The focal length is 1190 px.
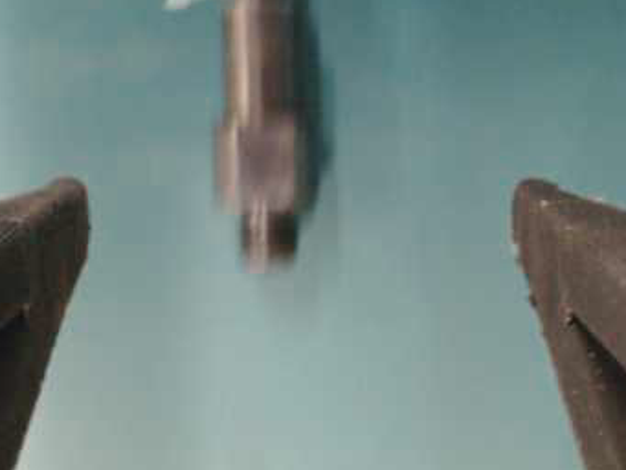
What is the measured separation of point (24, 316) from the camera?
0.427ft

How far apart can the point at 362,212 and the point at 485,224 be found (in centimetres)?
2.4

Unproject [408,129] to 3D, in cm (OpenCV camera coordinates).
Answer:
(1.8, -2.0, 22.7)

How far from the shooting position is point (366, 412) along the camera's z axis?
24.1cm

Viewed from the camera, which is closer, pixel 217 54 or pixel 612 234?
pixel 612 234

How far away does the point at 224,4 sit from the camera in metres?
0.218

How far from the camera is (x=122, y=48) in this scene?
0.219 m

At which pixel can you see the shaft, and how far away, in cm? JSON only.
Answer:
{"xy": [259, 72], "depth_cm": 21.4}

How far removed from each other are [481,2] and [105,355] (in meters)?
0.099

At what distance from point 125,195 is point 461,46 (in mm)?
70

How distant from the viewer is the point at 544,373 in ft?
0.796

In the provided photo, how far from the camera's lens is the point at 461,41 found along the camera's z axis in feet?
0.734

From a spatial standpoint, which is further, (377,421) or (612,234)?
(377,421)

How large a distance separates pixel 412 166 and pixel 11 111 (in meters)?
0.076

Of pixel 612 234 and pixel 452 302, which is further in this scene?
pixel 452 302

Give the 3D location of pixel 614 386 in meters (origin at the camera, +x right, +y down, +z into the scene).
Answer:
(0.031, 0.016, 0.123)

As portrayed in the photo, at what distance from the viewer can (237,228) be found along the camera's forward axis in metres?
0.230

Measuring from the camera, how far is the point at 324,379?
23.8 cm
